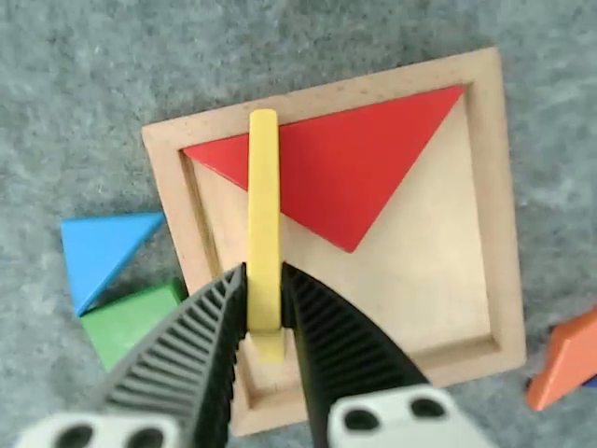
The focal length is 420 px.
Need the camera-distance difference: pixel <527, 204> minus pixel <194, 355>. Tell me briefly. -> by 7.3 cm
Give me the range from the camera to pixel <575, 126>. Tell me briefly. -> I'd say 15.7 cm.
Work out how far pixel <13, 322> is from the camera's viewpoint. Tell me briefly. -> 15.2 cm, roughly.
How much distance lies between pixel <44, 29> and pixel <194, 355>, point to point? Tell me briefly. -> Roughly 11.7 cm in a straight line.
Does the gap between the lens and pixel <44, 29> exceed 30 cm? Write 1 for yes and 0 for no. -> 0
Please tell me the depth of pixel <545, 58> as seen from the camera. Tell me briefly. -> Close to 15.2 cm.
Checking: how far is pixel <13, 322> from pixel <410, 18>? Tell me briefly. -> Around 17.7 cm, point to point.
